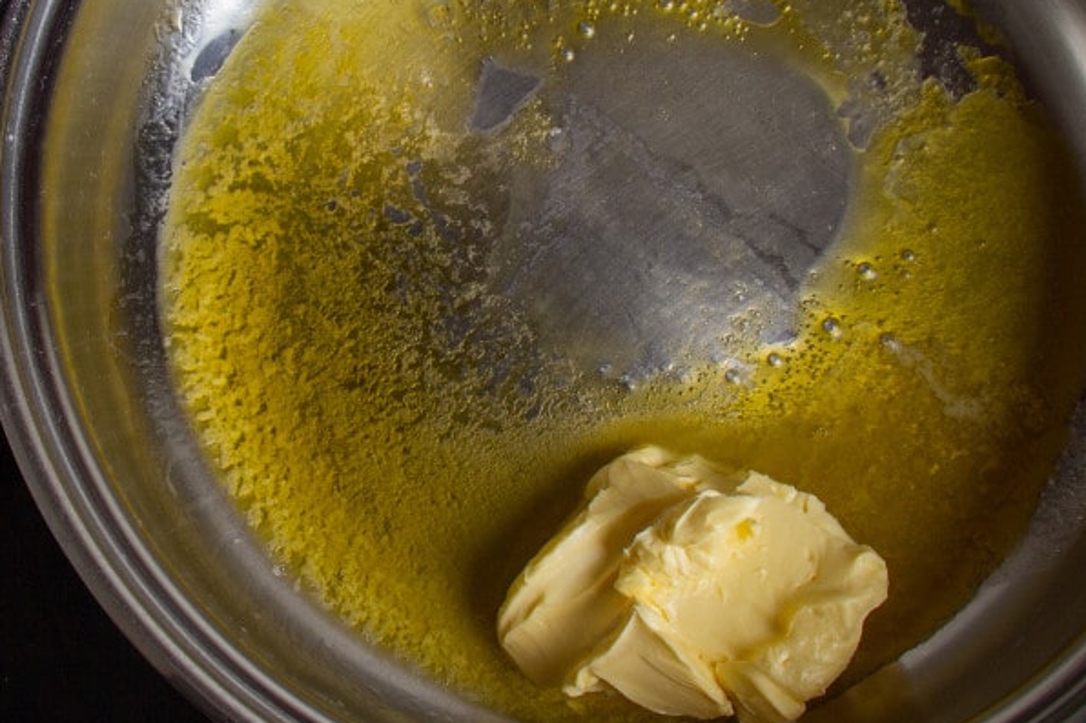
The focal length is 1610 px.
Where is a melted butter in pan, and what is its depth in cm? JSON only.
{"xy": [624, 241], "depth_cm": 33.9}
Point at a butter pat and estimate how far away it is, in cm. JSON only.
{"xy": [695, 594], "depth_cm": 29.1}
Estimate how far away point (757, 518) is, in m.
0.293
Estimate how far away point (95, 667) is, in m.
0.319
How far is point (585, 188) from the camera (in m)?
0.342
